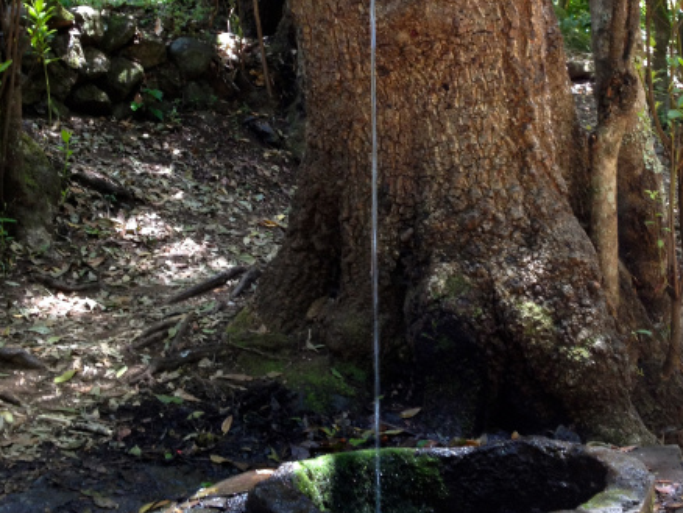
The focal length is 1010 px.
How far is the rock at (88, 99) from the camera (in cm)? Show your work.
Edges: (69, 100), (111, 100)
Actual size ≈ 32.9 cm
Apparent size = 111 - 69 = 42 px
Distance from the camera = focal length * actual size / apparent size = 1010 * 32.9 / 42 = 791.2 cm
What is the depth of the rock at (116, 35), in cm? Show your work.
Edges: (114, 12), (114, 54)
Actual size ≈ 34.5 cm
Apparent size = 54 - 12 = 42 px
Distance from the camera = focal length * actual size / apparent size = 1010 * 34.5 / 42 = 829.6 cm
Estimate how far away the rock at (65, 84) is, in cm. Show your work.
Edges: (71, 67), (53, 97)
Actual size ≈ 26.9 cm
Apparent size = sqrt((71 - 53)^2 + (97 - 67)^2) = 35 px
Distance from the camera = focal length * actual size / apparent size = 1010 * 26.9 / 35 = 776.3 cm
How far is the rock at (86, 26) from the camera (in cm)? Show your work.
Edges: (83, 5), (98, 46)
Actual size ≈ 35.5 cm
Apparent size = sqrt((98 - 83)^2 + (46 - 5)^2) = 44 px
Distance from the camera = focal length * actual size / apparent size = 1010 * 35.5 / 44 = 814.9 cm
